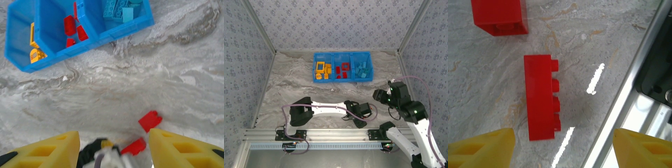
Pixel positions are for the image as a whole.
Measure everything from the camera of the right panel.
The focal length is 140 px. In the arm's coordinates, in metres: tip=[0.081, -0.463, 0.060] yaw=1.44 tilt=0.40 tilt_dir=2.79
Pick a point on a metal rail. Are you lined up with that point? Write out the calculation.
Metal rail: at (623, 101)
Where the gripper would land: (561, 127)
Offset right in the picture ≈ 0.065 m
Offset up in the picture ≈ 0.014 m
Picture right, in the arm's axes = (cos(yaw), sin(yaw)) = (cos(1.44), sin(1.44)) = (0.130, 0.991)
Picture up, in the arm's axes = (-sin(yaw), cos(yaw)) = (-0.991, 0.130)
Move = offset right × picture right + offset up × picture up = 0.065 × (0.130, 0.991) + 0.014 × (-0.991, 0.130) = (-0.005, 0.066) m
New position = tip + move = (0.081, -0.463) + (-0.005, 0.066) = (0.076, -0.397) m
Length of the move = √((-0.005)² + 0.066²) = 0.066 m
Lined up (within 0.02 m)? 0.066 ≥ 0.02, so no
